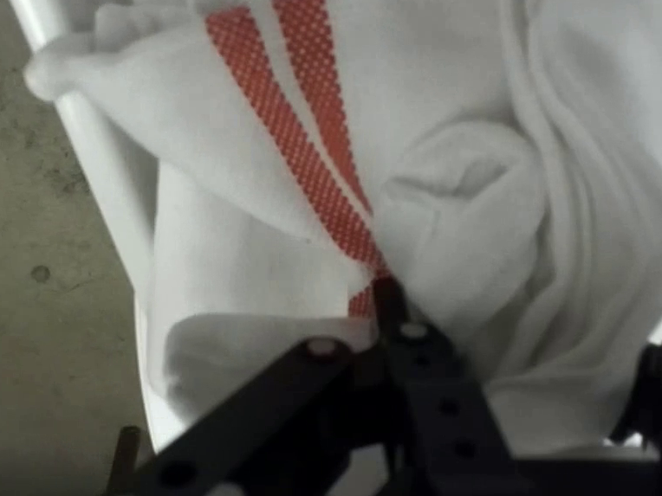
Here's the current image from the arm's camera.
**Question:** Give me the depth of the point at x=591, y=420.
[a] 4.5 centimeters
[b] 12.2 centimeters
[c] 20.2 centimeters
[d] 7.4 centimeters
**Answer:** [b]

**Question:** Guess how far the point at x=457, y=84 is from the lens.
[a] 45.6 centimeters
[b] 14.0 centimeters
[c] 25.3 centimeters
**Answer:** [b]

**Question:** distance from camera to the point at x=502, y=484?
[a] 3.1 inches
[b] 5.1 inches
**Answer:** [a]

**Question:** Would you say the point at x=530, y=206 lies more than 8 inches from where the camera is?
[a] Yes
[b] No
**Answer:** [b]

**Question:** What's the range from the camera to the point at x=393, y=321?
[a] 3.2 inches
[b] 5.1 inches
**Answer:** [b]

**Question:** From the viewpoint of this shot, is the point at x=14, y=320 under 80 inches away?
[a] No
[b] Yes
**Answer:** [b]

